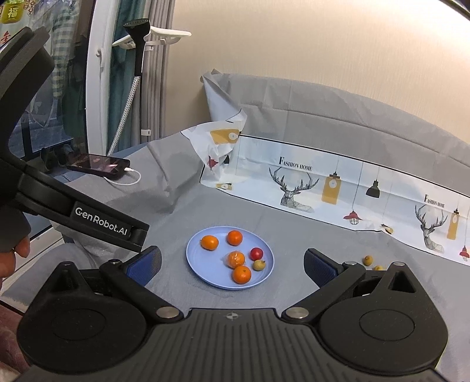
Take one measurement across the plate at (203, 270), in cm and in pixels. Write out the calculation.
True size ≈ 19.6 cm
Opposite edges: (185, 249), (274, 267)
Apparent size = √((274 - 185)² + (267 - 249)²) = 91 px
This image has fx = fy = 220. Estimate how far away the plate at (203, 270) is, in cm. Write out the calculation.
Distance = focal length × true size / apparent size = 220 × 19.6 / 91 = 47.4 cm
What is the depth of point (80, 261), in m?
0.33
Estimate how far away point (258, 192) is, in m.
0.79
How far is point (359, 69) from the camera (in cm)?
69.2
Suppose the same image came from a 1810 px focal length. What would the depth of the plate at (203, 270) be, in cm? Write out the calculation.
Distance = focal length × true size / apparent size = 1810 × 19.6 / 91 = 389.8 cm
